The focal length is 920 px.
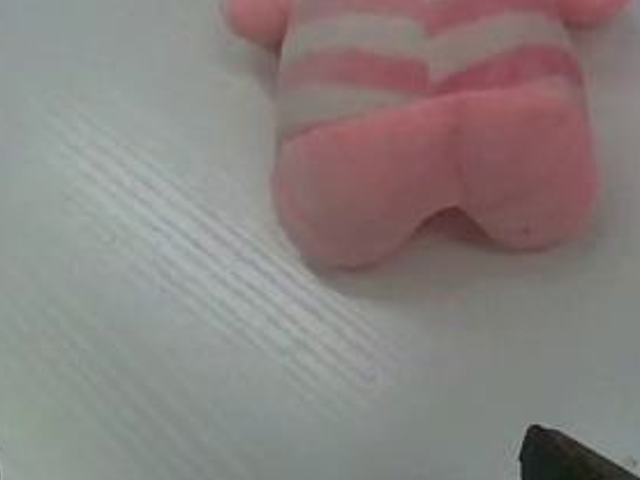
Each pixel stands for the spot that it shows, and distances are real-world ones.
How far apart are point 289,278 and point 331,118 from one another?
0.234 feet

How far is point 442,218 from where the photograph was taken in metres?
0.295

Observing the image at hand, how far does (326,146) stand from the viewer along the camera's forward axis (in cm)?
24.3

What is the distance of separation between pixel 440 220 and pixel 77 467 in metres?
0.140

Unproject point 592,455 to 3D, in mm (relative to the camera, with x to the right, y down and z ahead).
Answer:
(38, 30, 127)

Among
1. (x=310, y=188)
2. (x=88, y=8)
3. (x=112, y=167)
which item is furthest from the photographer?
(x=88, y=8)

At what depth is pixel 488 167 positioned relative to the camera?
0.241 m

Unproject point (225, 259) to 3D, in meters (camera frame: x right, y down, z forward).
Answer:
(-0.031, 0.007, 0.300)

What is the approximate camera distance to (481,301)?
284 millimetres

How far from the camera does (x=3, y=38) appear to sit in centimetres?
34.1

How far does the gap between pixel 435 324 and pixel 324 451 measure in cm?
5.2

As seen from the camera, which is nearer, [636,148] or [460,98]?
[460,98]

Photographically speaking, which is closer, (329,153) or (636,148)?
(329,153)

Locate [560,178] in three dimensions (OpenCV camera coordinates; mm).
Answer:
(65, -16, 252)

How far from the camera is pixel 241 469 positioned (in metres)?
0.277

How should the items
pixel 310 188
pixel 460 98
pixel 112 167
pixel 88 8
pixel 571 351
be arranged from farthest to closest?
pixel 88 8
pixel 112 167
pixel 571 351
pixel 310 188
pixel 460 98

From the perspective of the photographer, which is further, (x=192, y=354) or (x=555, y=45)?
(x=192, y=354)

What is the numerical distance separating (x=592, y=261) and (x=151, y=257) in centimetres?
14.1

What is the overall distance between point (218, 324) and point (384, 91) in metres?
0.101

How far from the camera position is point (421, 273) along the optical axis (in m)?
0.289

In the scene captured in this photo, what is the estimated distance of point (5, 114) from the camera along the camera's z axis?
330 mm

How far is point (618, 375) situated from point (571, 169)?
65 millimetres

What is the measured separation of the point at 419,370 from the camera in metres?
0.279
